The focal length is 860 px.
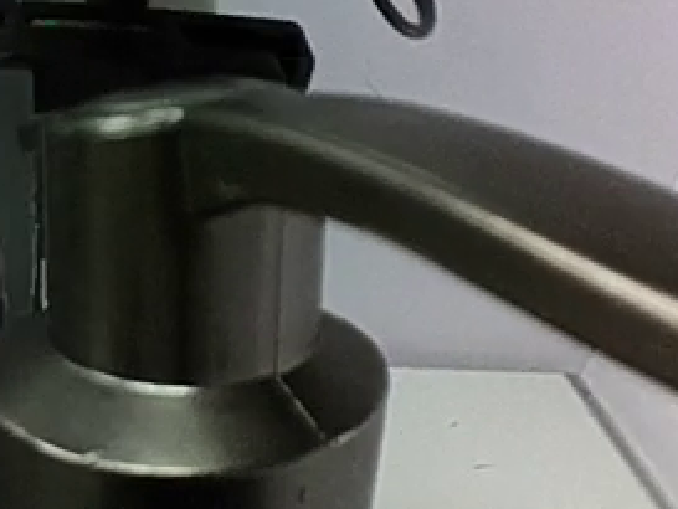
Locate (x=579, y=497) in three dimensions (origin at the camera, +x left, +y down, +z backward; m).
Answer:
(-0.247, 0.247, -0.829)

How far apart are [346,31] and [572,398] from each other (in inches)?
20.35

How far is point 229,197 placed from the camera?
50 mm

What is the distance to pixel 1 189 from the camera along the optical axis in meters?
0.158

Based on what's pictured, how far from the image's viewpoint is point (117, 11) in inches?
7.91

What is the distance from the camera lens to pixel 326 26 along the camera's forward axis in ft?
2.408

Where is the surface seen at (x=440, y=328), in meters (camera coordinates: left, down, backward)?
(-0.113, 0.083, -0.944)

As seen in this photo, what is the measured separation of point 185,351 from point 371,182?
0.018 m

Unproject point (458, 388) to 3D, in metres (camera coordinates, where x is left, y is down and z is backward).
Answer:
(-0.133, 0.148, -0.935)

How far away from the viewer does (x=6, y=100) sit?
16.5 cm

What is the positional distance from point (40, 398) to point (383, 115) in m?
0.029

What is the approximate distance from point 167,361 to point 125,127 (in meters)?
0.015

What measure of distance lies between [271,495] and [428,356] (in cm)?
91.8

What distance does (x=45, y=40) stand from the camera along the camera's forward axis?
0.595 ft

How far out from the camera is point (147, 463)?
2.00 inches

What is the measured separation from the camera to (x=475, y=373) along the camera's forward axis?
976 mm

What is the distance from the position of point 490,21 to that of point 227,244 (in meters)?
0.774

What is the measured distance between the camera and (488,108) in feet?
2.721
